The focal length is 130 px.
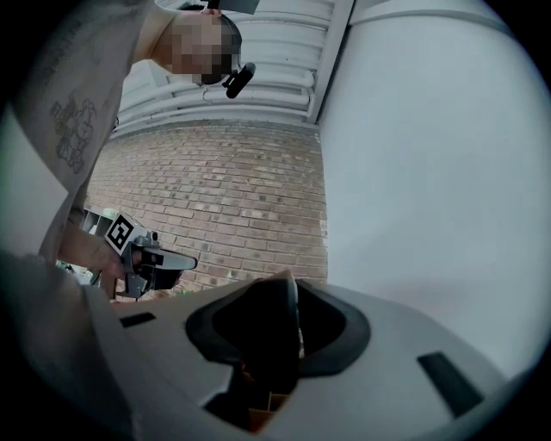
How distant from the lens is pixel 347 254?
1.746 feet

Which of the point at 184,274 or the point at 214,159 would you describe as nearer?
the point at 184,274

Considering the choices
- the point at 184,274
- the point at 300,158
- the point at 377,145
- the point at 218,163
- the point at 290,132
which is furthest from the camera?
the point at 290,132

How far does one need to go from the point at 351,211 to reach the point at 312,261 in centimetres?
35.0

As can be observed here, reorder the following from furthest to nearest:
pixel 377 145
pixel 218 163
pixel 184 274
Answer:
pixel 218 163 → pixel 184 274 → pixel 377 145

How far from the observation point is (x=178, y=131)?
107.2cm

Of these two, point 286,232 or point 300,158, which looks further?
point 300,158

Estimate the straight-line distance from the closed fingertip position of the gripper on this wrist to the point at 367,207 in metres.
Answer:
0.50

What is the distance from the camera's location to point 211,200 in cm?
79.2

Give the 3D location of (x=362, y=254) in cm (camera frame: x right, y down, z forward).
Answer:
(32.4, 14.6, 43.0)

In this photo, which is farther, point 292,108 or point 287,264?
point 292,108

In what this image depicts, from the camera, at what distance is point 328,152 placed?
910 millimetres

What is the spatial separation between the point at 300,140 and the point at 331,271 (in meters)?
1.10

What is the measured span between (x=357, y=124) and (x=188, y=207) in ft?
3.64

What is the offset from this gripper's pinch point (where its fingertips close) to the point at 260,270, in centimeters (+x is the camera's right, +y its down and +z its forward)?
(-8.4, 24.2, 55.6)

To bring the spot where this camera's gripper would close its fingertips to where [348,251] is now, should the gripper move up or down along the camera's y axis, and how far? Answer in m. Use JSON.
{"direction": "down", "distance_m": 0.108}

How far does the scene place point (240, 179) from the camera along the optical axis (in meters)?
0.87

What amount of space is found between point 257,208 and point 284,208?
16.8 centimetres

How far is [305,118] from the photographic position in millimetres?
1242

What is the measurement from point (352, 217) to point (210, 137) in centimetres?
132.5

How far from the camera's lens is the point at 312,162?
999 millimetres

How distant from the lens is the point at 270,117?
1.21m

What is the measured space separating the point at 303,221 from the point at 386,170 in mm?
525

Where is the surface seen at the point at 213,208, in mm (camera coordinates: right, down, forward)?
(-402, -51, 774)

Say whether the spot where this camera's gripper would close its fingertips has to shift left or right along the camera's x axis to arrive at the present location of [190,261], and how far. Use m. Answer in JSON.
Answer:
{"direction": "left", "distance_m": 0.166}

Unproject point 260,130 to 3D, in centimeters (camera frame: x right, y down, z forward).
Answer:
(-16.4, -82.9, 111.9)

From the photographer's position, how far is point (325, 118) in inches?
39.53
